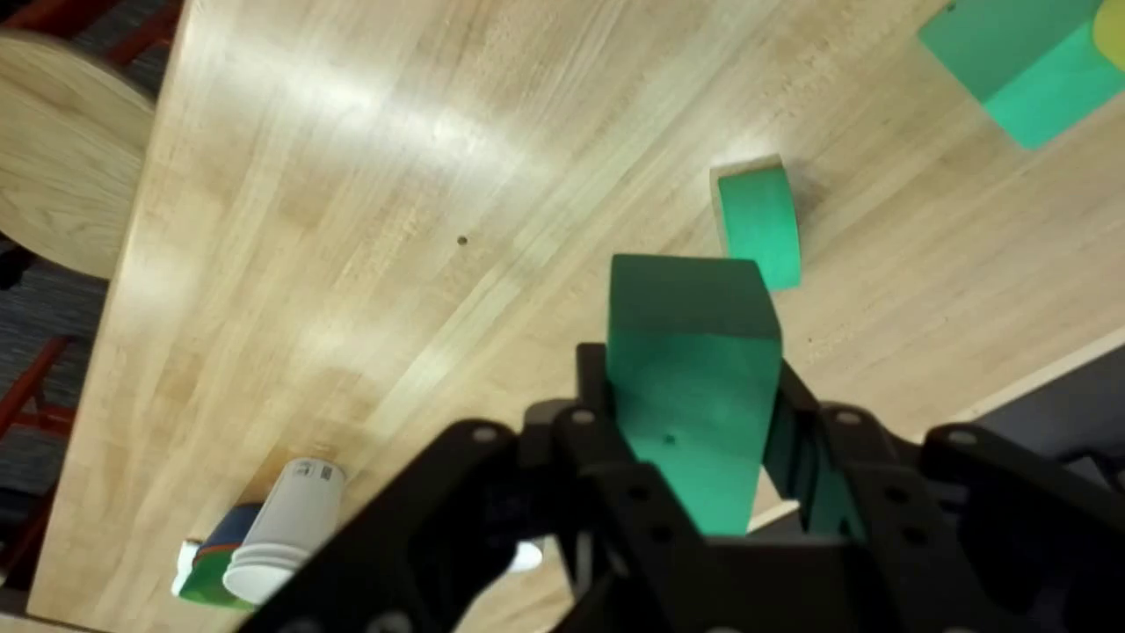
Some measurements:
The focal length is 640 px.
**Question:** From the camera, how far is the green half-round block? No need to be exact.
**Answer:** 35 cm

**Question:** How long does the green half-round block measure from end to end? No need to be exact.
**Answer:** 7 cm

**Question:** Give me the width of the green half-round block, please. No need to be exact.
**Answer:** 4 cm

